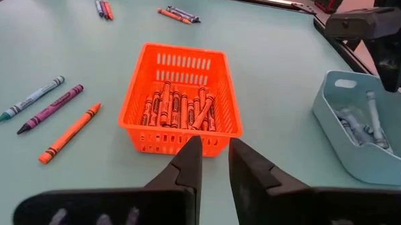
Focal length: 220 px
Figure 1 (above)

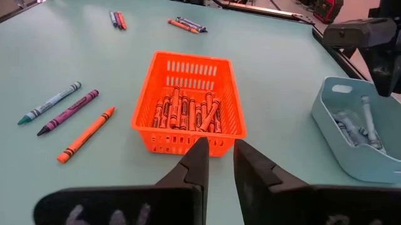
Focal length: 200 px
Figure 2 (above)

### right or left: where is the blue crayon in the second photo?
left

